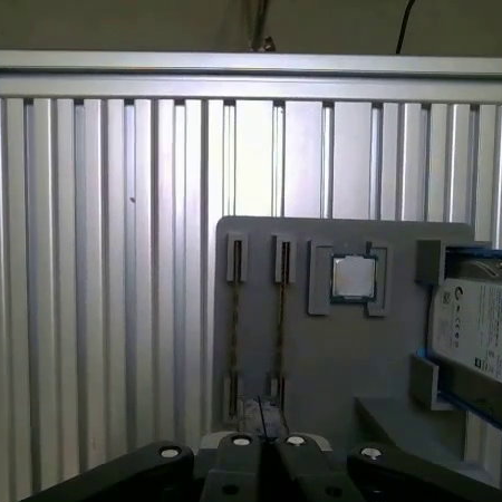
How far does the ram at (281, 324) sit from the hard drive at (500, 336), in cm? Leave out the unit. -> 14.8
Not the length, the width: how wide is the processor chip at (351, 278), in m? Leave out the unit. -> 0.033
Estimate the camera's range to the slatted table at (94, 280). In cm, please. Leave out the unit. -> 35.5
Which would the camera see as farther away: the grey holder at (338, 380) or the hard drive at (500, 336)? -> grey holder
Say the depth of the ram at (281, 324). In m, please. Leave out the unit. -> 0.347
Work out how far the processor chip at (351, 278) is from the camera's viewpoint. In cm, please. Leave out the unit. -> 33.9
